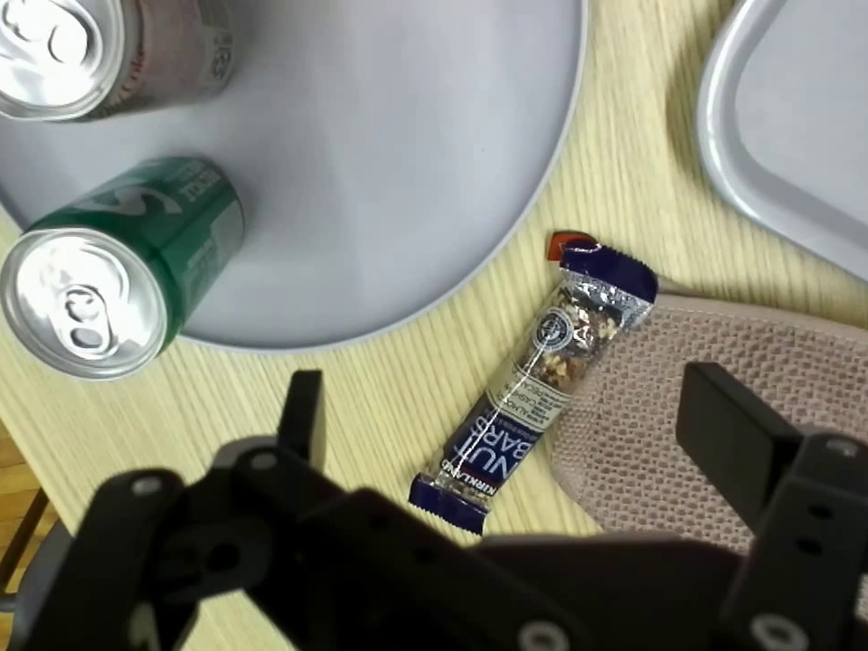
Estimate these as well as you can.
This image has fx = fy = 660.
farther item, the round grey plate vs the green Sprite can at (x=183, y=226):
The round grey plate.
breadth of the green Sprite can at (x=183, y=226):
0.053 m.
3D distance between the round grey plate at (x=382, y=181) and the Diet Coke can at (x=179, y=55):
0.106 m.
